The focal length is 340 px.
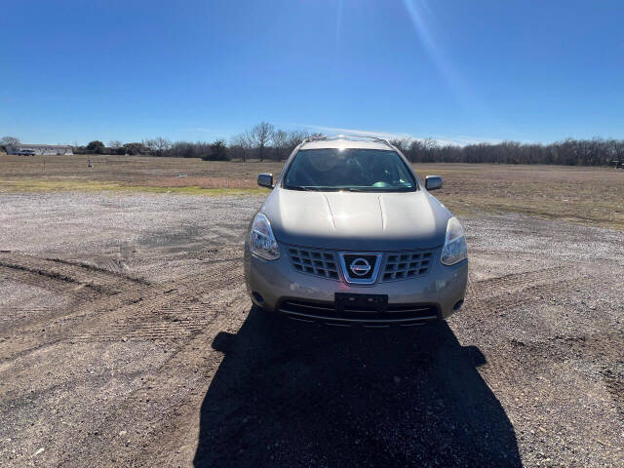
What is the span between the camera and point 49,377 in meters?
2.42

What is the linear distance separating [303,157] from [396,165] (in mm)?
1193

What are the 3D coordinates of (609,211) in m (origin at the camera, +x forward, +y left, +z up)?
(10.42, -9.26, 0.71)

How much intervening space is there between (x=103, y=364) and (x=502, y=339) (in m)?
3.37

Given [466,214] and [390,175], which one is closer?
[390,175]

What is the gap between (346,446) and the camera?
1.92 m

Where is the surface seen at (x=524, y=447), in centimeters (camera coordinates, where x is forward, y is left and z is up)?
(193, -122, -123)

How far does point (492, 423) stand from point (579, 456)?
17.0 inches

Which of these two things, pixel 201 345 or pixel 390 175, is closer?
pixel 201 345

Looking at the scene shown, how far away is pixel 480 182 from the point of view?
21.8m

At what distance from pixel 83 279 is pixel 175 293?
1327 millimetres

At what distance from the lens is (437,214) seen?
2986 millimetres

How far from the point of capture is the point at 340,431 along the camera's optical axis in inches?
79.5

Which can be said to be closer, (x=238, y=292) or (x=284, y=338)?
(x=284, y=338)

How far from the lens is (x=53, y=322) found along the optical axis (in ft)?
10.4

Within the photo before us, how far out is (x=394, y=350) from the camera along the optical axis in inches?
113

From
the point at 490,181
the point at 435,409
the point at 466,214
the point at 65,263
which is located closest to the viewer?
the point at 435,409

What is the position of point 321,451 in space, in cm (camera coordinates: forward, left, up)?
(187, -5, -122)

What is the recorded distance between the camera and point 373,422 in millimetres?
2094

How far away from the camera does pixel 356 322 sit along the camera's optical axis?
2.43m

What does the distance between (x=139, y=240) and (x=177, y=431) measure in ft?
15.5

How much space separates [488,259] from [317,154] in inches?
126

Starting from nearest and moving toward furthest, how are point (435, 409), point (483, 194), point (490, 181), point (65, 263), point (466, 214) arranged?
1. point (435, 409)
2. point (65, 263)
3. point (466, 214)
4. point (483, 194)
5. point (490, 181)
